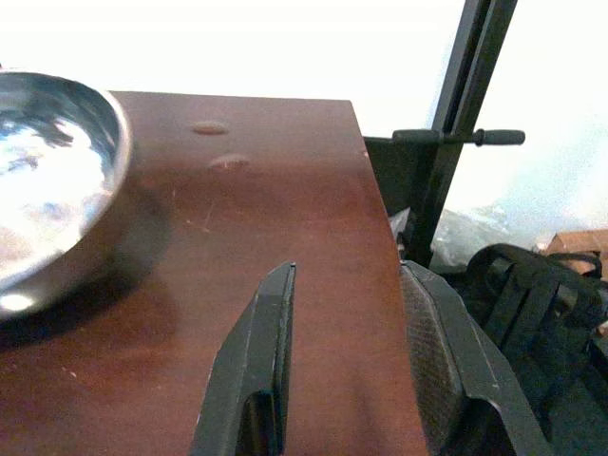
[request] Compute the depth of pixel (247, 337) in camera coordinates. Reply in plain English.
[reply] Looks like 7.7 cm.
[request] Between pixel (87, 101) and pixel (290, 341), which is at greater depth? Reply in plain English.
[reply] It's pixel (87, 101).
[request] Say how far pixel (87, 101) is from pixel (247, 337). Reply in plain English.
[reply] My estimate is 22.2 cm.
